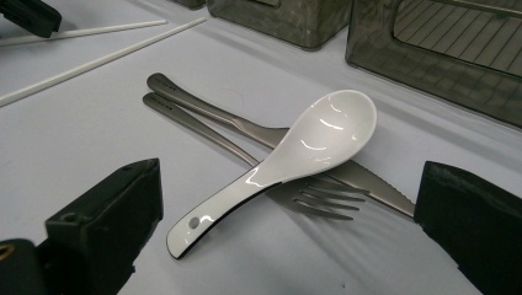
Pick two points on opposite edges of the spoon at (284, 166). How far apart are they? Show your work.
True span ≈ 13.4 cm
Edges: (170, 252), (371, 101)
Span in the image = √((371 - 170)² + (252 - 101)²) = 251 px
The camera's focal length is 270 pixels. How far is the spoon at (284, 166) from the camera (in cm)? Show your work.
Distance from the camera = focal length · true span / span in the image = 270 · 13.4 / 251 = 14.4 cm
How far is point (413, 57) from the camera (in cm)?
17.4
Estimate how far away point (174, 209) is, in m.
0.155
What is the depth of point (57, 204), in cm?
17.0
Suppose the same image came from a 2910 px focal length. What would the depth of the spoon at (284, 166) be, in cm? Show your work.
Distance from the camera = focal length · true span / span in the image = 2910 · 13.4 / 251 = 155.4 cm
